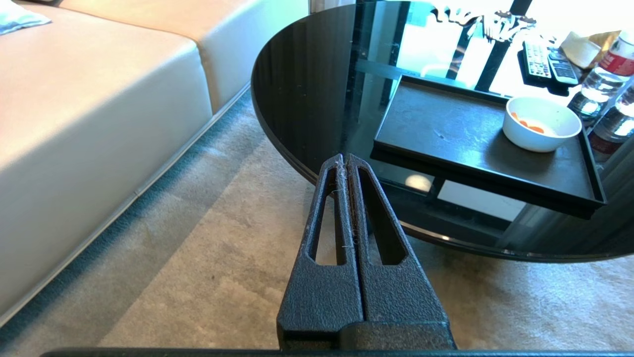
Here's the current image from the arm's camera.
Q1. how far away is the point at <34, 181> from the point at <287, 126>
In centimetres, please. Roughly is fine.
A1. About 48 cm.

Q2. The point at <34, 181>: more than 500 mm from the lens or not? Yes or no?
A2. Yes.

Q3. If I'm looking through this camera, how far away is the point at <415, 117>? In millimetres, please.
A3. That's 623 mm.

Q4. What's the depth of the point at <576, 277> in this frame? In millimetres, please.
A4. I'd say 889 mm.

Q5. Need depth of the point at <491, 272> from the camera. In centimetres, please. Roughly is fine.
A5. About 89 cm from the camera.

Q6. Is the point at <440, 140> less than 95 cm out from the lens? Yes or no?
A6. Yes.

